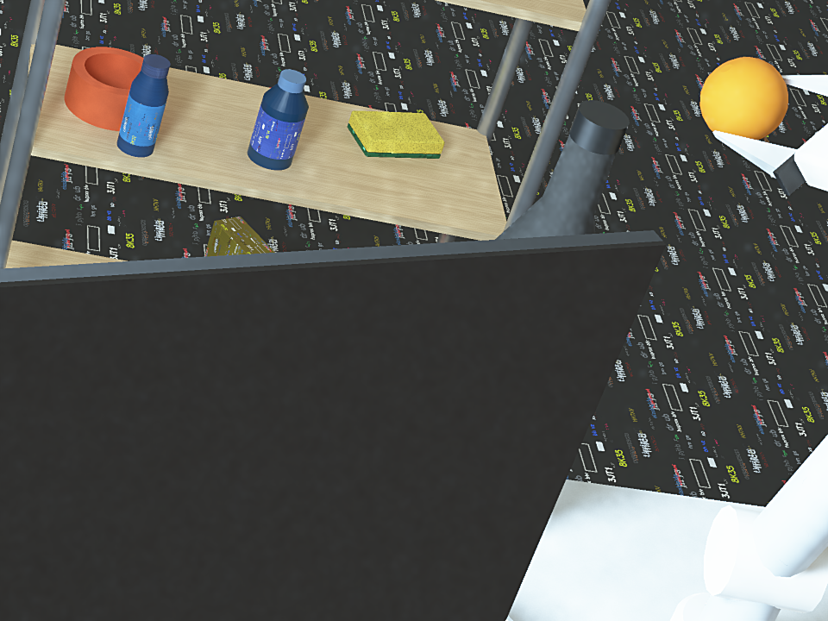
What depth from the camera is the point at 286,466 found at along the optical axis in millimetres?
706

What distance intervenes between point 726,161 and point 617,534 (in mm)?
2175

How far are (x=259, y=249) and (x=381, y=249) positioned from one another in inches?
75.91

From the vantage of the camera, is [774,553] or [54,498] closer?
[54,498]

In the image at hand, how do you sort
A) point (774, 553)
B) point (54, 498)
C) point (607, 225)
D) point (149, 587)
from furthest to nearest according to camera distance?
point (607, 225) → point (774, 553) → point (149, 587) → point (54, 498)

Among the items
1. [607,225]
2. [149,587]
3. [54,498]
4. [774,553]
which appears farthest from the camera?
[607,225]

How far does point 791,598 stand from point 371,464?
61.5cm

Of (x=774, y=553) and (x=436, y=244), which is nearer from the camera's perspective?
(x=436, y=244)

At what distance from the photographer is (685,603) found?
133.8 cm

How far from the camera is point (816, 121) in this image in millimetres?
3757

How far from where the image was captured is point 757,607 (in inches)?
50.92

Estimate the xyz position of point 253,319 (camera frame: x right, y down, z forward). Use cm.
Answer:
(-4.8, 0.3, 65.6)

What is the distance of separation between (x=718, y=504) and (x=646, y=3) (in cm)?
256.0

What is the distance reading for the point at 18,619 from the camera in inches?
27.22

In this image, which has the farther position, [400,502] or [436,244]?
[400,502]

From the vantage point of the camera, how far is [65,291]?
61.4 cm

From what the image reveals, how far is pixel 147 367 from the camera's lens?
0.648 metres

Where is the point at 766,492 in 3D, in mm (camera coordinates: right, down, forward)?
(452, 234, 2828)

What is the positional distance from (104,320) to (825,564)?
74.3cm

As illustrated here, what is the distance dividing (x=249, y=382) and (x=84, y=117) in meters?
1.870

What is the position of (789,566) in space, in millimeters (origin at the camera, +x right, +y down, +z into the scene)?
(215, 147, 1263)

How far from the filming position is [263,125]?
250.9 cm

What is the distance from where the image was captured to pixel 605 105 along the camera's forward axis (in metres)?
1.246
